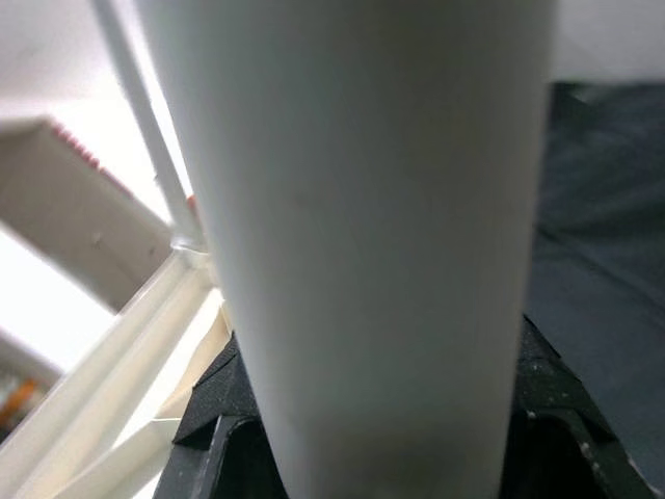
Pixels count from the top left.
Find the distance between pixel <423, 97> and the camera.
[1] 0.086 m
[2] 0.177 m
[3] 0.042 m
[3]
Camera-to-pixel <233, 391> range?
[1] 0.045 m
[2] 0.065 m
[2]
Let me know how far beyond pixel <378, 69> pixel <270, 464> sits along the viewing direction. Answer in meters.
0.022 m
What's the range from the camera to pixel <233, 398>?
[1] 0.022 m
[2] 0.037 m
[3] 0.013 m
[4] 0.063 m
[4]
